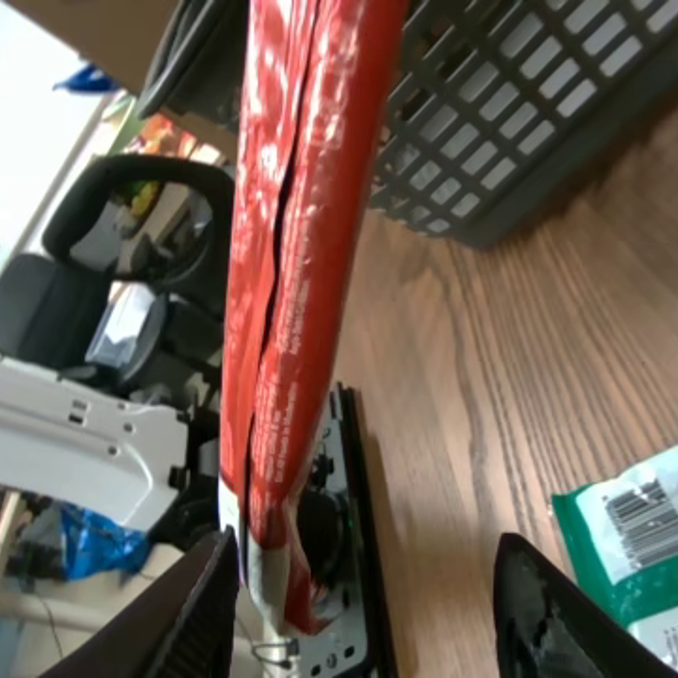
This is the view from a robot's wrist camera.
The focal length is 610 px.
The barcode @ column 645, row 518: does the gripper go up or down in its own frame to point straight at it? down
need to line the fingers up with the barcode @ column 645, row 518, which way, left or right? right
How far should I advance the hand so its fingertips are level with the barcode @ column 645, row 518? 16.4 centimetres
